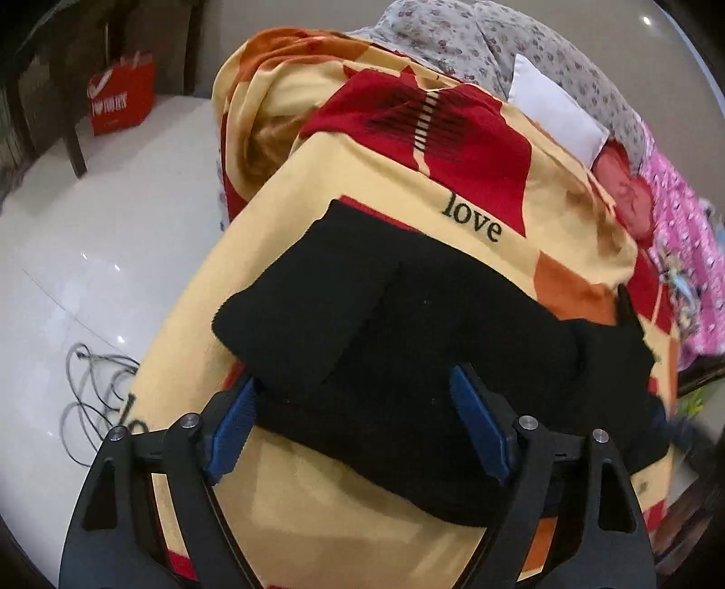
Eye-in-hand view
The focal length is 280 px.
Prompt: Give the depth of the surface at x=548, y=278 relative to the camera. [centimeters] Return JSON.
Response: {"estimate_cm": 22}

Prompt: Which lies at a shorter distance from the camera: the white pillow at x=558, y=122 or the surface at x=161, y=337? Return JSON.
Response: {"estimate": "surface at x=161, y=337"}

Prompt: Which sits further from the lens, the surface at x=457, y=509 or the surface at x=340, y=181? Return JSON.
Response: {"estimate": "surface at x=340, y=181"}

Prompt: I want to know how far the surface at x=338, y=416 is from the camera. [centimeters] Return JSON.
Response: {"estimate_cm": 11}

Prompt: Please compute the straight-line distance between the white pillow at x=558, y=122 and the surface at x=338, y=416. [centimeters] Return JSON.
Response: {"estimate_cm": 89}

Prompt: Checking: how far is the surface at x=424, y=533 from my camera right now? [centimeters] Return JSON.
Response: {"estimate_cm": 10}

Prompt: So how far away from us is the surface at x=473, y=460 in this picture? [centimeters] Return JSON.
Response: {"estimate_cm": 11}

